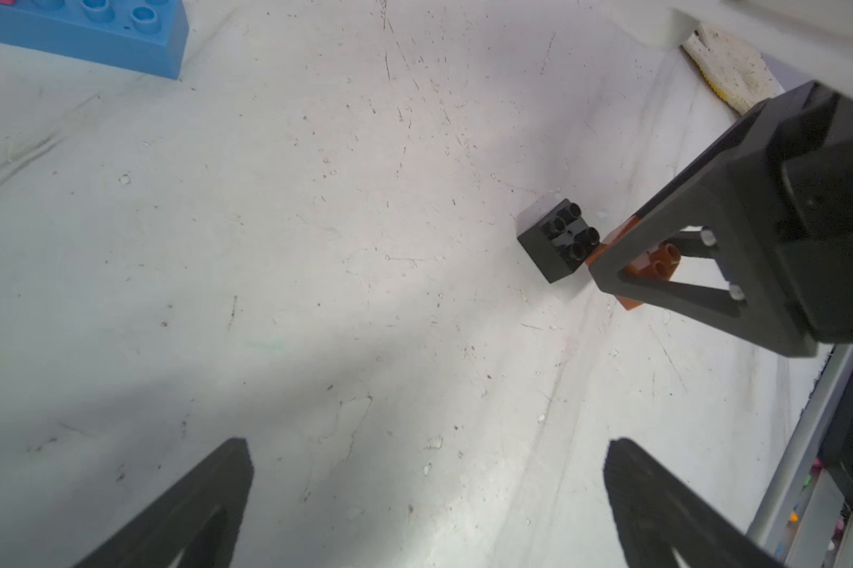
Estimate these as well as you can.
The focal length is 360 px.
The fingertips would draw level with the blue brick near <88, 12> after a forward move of 102 mm.
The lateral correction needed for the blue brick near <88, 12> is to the left.
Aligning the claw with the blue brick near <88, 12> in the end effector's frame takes 133 mm left and 104 mm up.
